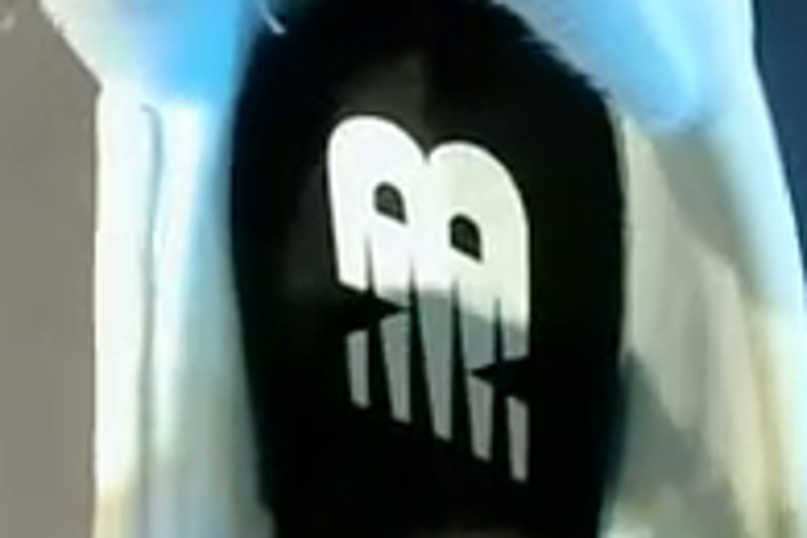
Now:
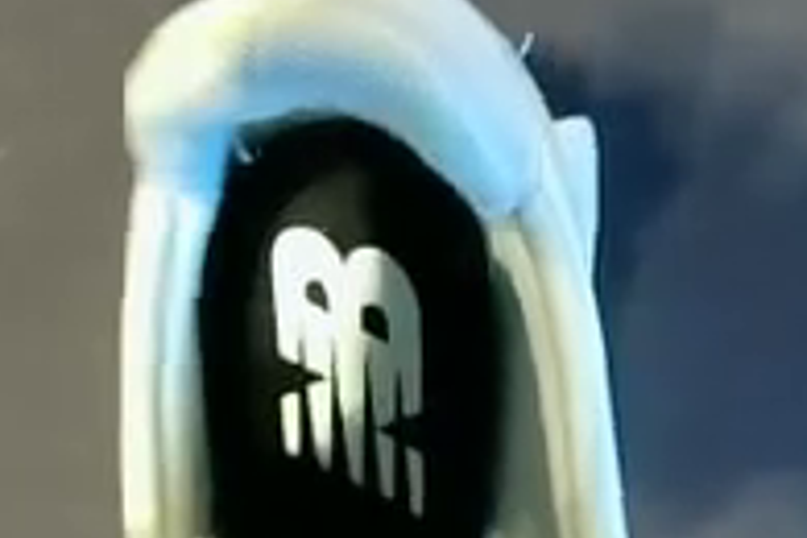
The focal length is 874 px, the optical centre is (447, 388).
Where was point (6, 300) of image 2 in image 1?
[35, 189]
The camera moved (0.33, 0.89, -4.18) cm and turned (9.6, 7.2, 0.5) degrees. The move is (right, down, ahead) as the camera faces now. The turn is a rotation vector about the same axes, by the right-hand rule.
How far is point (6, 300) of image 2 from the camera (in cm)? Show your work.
Match in image 1: (35, 189)
Lens distortion: too large to triangulate
Depth by eye ≈ 20.7 cm
